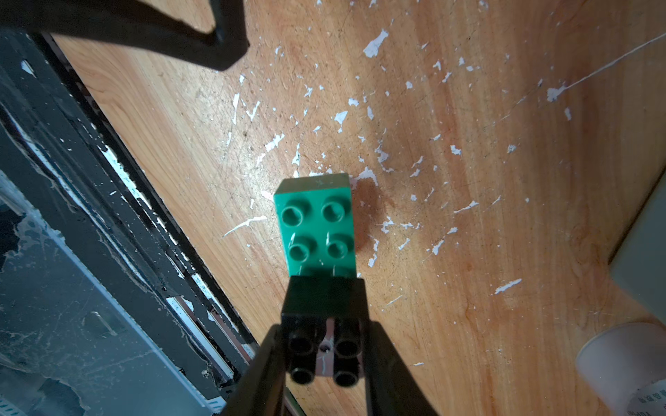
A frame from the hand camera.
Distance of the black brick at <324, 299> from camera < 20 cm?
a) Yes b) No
a) Yes
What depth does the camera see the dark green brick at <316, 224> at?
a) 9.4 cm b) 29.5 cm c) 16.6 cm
a) 9.4 cm
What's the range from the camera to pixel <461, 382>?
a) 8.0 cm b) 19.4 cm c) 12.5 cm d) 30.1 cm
d) 30.1 cm
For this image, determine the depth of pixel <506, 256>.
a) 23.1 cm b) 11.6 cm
a) 23.1 cm
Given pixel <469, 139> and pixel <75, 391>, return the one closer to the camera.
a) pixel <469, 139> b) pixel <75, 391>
a) pixel <469, 139>
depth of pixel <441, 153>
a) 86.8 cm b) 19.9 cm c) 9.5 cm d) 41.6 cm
b) 19.9 cm
